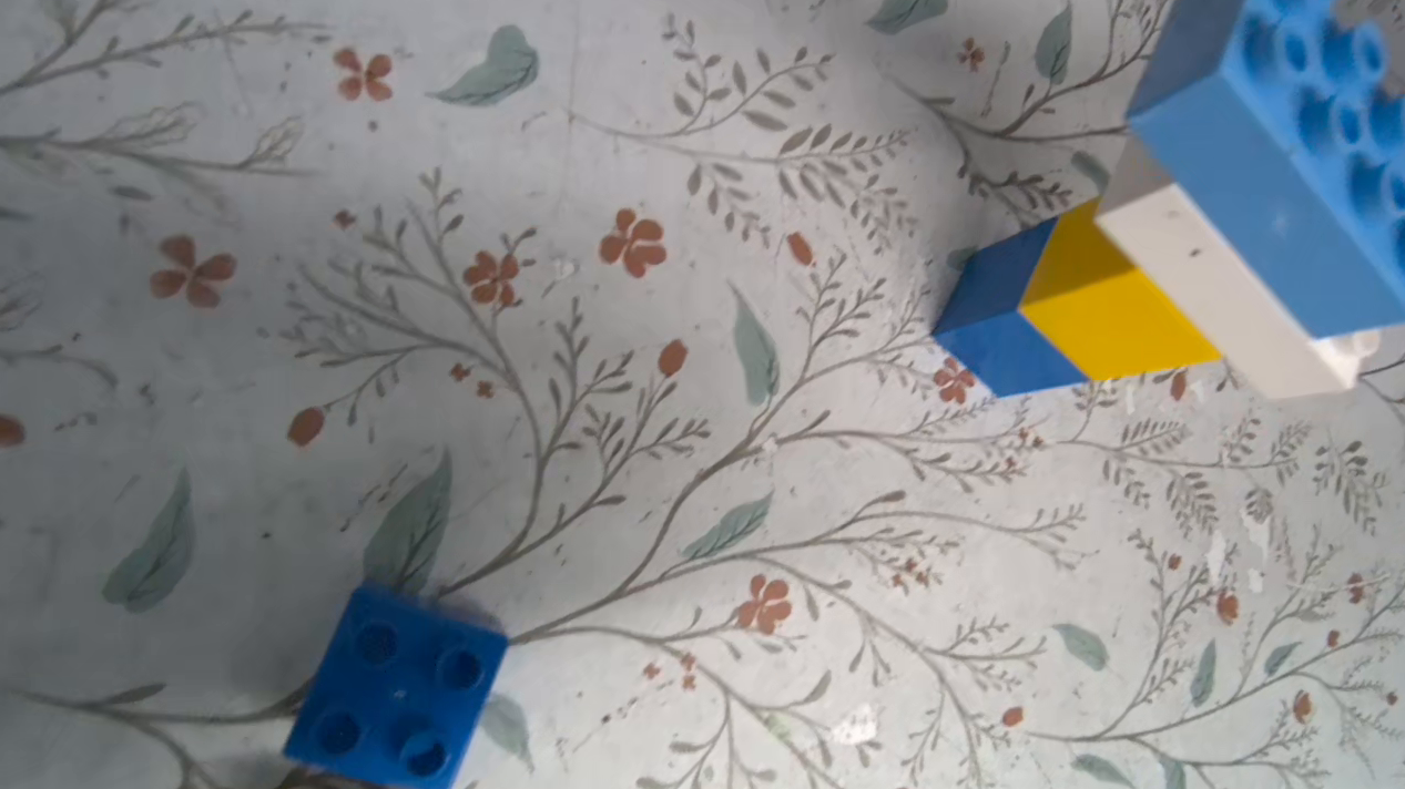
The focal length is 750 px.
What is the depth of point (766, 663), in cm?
20.1
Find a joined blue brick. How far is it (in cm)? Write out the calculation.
Location: (984, 329)
Edge pixels: (988, 247), (1017, 393)
Size in pixels = √((1017 - 988)² + (393 - 247)²) = 149 px
Real size ≈ 4.2 cm
Depth = focal length · real size / size in pixels = 750 · 4.2 / 149 = 21.1 cm
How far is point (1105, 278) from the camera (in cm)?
16.6
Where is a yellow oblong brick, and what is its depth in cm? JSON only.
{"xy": [1095, 306], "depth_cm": 17.6}
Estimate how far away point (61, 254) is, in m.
0.145
